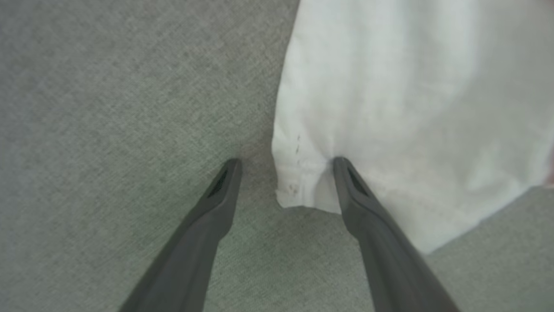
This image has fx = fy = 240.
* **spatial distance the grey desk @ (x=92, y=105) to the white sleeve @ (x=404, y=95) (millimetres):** 116
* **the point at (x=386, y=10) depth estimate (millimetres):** 74
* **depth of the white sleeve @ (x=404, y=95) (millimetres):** 86
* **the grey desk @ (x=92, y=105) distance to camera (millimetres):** 84
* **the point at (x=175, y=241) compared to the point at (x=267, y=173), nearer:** point at (x=175, y=241)
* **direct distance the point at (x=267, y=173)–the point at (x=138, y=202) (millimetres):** 56
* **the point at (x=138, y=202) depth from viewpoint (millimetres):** 98
